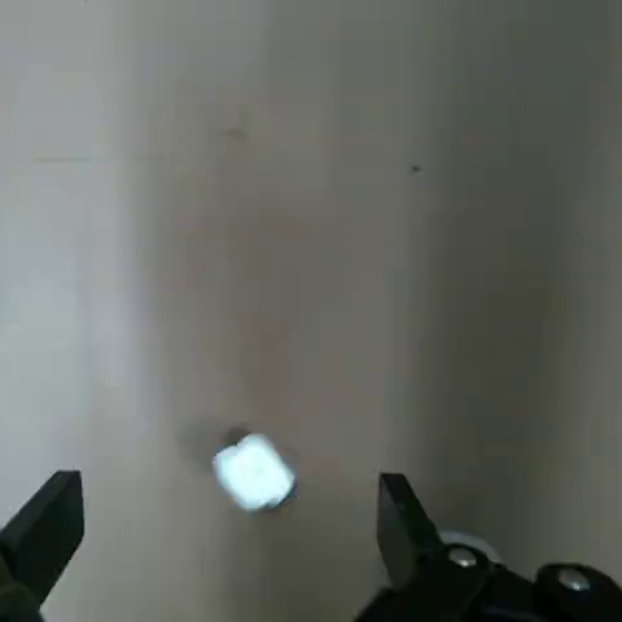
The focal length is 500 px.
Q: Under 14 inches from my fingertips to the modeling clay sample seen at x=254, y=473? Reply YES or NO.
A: YES.
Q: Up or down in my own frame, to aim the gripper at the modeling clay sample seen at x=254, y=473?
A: Down.
